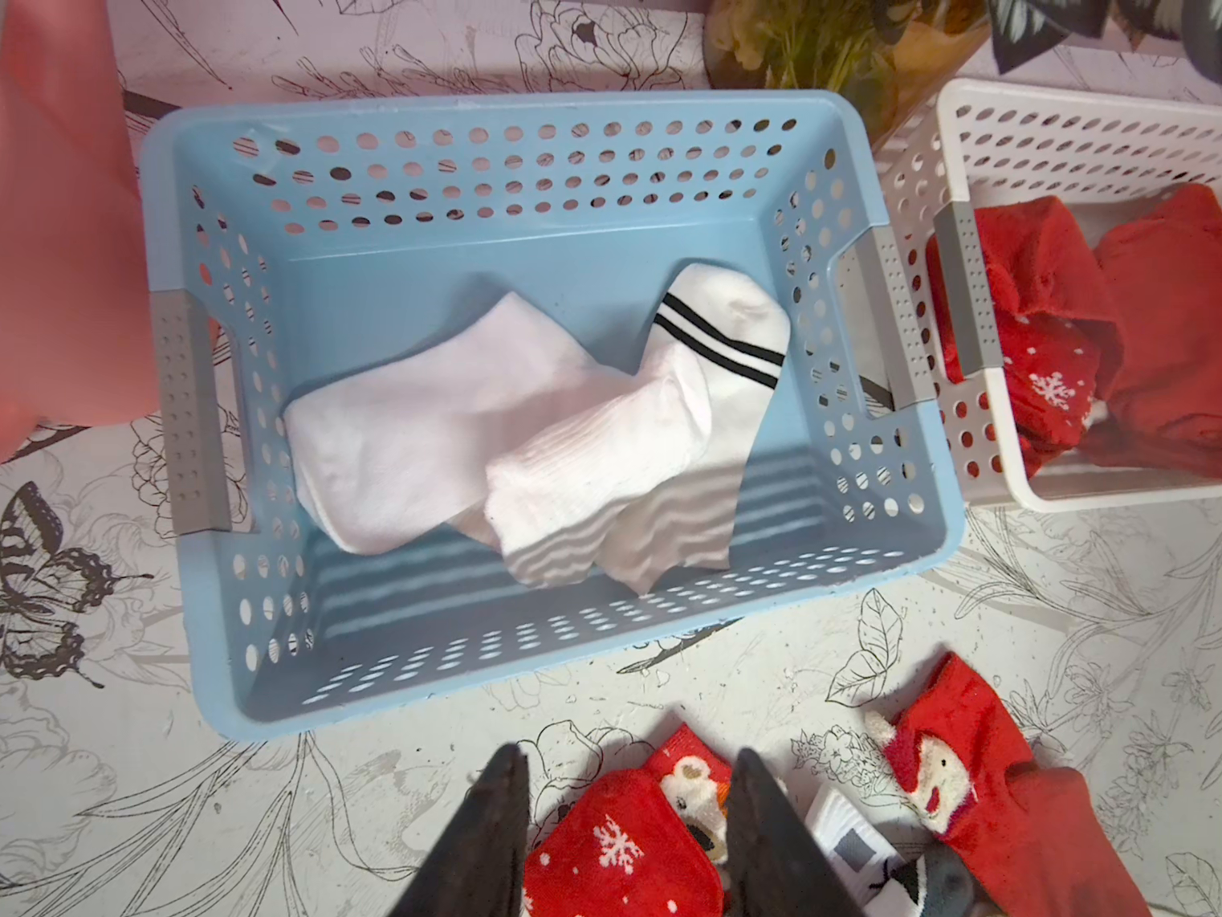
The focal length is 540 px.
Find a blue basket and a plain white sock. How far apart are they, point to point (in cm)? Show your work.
Blue basket: pixel (344, 226), depth ≈ 26.0 cm
Plain white sock: pixel (397, 436), depth ≈ 25.6 cm
Offset across the image ≈ 9.9 cm
Depth offset = 26.0 - 25.6 = 0.4 cm
Straight-line distance = √(offset across the image² + depth offset²) = √(9.9² + 0.4²) = 9.9 cm
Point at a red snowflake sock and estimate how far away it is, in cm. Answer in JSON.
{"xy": [621, 881], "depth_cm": 23.9}
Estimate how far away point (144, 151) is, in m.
0.188
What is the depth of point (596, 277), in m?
0.303
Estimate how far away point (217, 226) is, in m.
0.213
